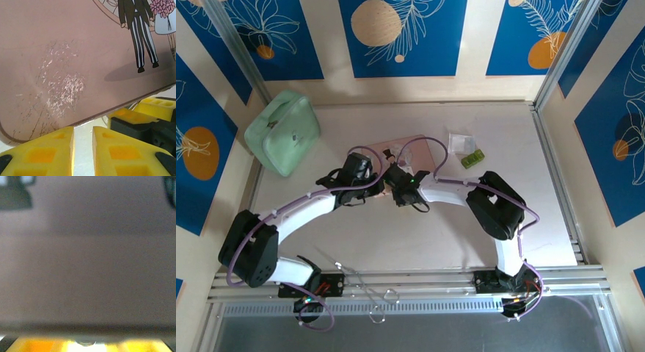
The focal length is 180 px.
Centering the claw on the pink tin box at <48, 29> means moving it 0.8 inches left and 1.9 inches up.
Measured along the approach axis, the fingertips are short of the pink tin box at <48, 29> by 1.2 inches.
